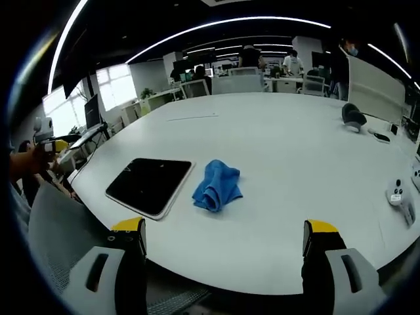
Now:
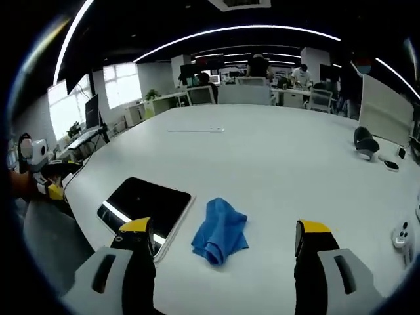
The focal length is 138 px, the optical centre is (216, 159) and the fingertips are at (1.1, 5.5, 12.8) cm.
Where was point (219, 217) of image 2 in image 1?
[215, 171]
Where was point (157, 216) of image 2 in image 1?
[161, 183]
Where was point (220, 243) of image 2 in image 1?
[216, 187]
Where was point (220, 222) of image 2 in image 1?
[216, 174]
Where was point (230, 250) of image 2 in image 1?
[226, 199]
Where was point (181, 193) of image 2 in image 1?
[182, 162]
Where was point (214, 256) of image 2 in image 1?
[212, 198]
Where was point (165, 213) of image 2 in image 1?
[168, 180]
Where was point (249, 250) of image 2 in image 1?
[244, 200]
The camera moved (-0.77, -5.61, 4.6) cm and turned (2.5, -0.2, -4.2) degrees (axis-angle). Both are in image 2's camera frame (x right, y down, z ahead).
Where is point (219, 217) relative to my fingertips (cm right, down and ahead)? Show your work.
Match in image 1: (215, 171)
Lens distortion: too large to triangulate
Depth ≈ 19.7 cm
Right of the camera ≈ 0.5 cm
Down from the camera ≈ 8.7 cm
From the fingertips = (right, down, depth) - fingertips = (0.5, 8.7, 19.7) - (1.1, 5.5, 12.8) = (-0.6, 3.2, 6.9) cm
If I closed now, would that point be between the fingertips? no
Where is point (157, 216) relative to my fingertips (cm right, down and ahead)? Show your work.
Match in image 1: (161, 183)
Lens distortion: too large to triangulate
Depth ≈ 23.0 cm
Right of the camera ≈ -11.2 cm
Down from the camera ≈ 10.7 cm
From the fingertips = (right, down, depth) - fingertips = (-11.2, 10.7, 23.0) - (1.1, 5.5, 12.8) = (-12.3, 5.2, 10.2) cm
If I closed now, would that point be between the fingertips? no
